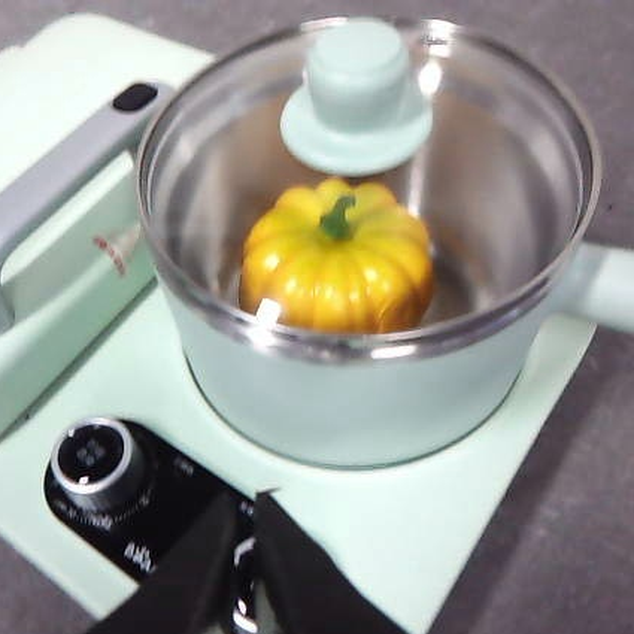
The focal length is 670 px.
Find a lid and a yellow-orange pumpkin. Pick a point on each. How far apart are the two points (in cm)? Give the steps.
Lid: at (357, 112), depth ≈ 20.5 cm
Yellow-orange pumpkin: at (337, 258), depth ≈ 26.4 cm
Offset in the image plane ≈ 3.6 cm
Depth offset = 26.4 − 20.5 = 5.9 cm
Total distance = √(offset in the image plane² + depth offset²) = √(3.6² + 5.9²) = 6.9 cm
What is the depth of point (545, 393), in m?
0.28
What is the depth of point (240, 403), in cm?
25.8
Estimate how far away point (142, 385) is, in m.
0.30
